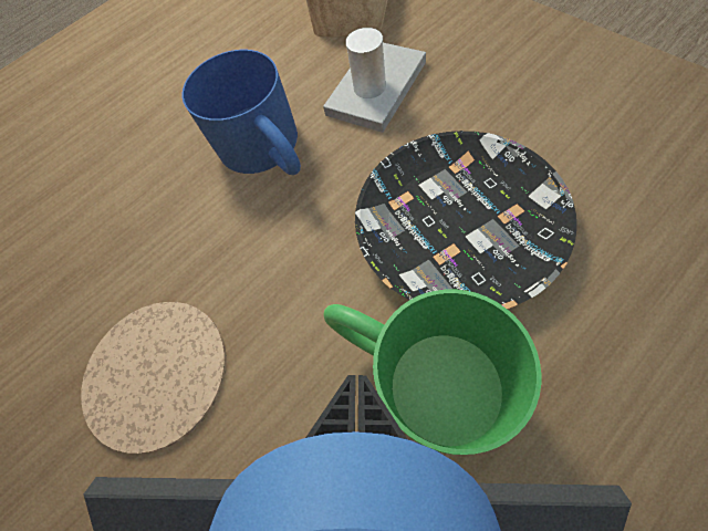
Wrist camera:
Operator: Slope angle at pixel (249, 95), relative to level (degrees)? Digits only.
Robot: 89
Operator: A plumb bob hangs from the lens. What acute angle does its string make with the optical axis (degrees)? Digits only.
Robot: 27
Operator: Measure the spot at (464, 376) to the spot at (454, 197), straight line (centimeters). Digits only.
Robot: 13
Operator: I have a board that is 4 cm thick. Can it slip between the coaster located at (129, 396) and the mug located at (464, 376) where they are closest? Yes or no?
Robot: Yes
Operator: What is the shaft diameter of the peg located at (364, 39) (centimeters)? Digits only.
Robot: 3
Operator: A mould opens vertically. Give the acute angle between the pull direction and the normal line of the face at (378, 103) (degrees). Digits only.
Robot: 1
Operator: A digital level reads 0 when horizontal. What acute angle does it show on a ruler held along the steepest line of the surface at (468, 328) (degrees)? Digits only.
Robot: 85
